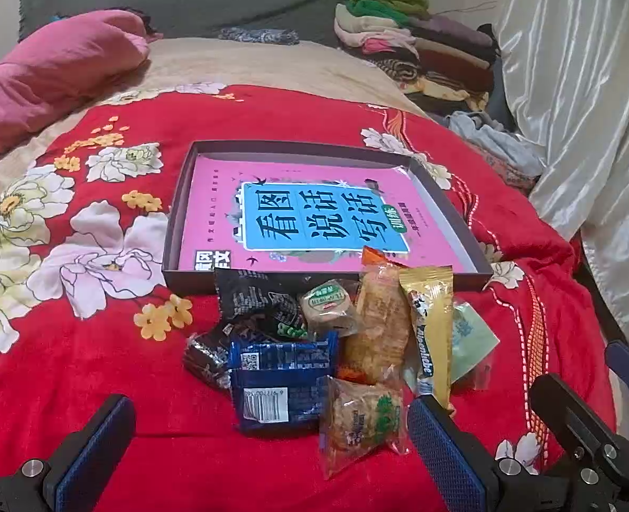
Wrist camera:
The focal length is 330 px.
**closest to cam between the red flowered blanket at [154, 496] and the spot at [192, 244]? Not visible? Then just say "absent".**
the red flowered blanket at [154, 496]

**What distance is the spot at [184, 389] from the camera at? Roughly is fine. Say it as you would aloud.**
nineteen centimetres

**Point to a blue packet. Not visible? Then just say "absent".**
[276, 391]

**Give the pixel coordinates of the pale green packet. Not visible? Then just say "absent".**
[472, 337]

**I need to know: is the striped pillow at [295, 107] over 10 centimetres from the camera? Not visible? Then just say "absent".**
absent

